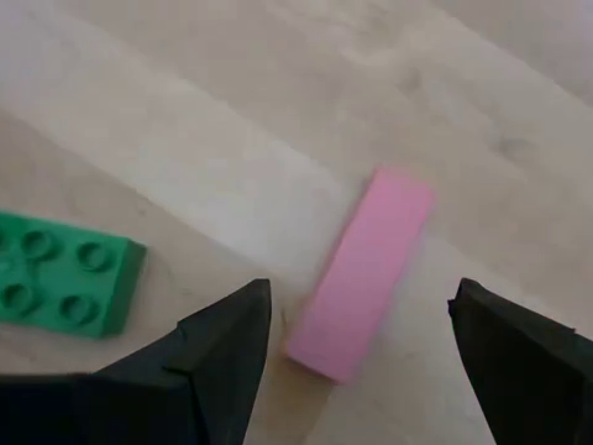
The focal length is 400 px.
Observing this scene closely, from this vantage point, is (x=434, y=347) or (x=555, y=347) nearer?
(x=555, y=347)

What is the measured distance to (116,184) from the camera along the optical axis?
0.151 meters

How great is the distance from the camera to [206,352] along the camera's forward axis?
0.065m

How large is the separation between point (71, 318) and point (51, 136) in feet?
0.233

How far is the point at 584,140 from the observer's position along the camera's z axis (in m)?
0.167

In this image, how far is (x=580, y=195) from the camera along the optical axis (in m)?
0.162

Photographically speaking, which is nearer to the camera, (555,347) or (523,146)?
(555,347)

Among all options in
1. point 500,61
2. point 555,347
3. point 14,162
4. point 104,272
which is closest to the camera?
point 555,347

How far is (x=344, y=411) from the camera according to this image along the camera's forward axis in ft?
0.458

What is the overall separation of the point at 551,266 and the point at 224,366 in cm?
14.5

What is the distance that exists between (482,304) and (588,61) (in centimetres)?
16.2

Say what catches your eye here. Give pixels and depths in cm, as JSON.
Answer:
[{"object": "pink block", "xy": [362, 275], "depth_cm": 14.4}]

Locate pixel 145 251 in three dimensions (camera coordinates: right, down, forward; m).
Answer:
(-0.053, 0.010, 0.145)

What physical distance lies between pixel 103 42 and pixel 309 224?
108 millimetres

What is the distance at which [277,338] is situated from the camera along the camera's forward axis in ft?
0.471

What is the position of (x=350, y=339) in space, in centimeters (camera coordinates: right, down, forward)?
(1.9, 4.1, 13.8)

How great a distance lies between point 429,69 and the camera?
169 mm

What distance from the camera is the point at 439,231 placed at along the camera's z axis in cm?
15.5
